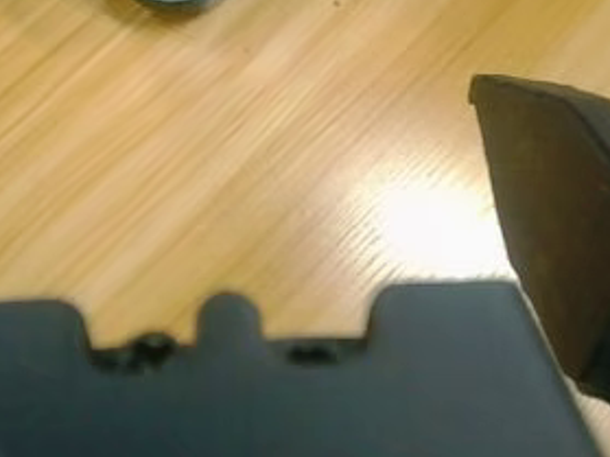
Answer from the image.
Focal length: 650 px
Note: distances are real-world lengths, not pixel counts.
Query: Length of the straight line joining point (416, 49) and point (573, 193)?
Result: 27 centimeters
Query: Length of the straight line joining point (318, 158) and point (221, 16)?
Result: 9 centimeters
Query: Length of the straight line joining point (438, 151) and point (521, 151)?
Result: 23 centimeters
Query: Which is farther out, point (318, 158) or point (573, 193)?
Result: point (318, 158)
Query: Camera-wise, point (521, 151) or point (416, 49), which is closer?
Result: point (521, 151)
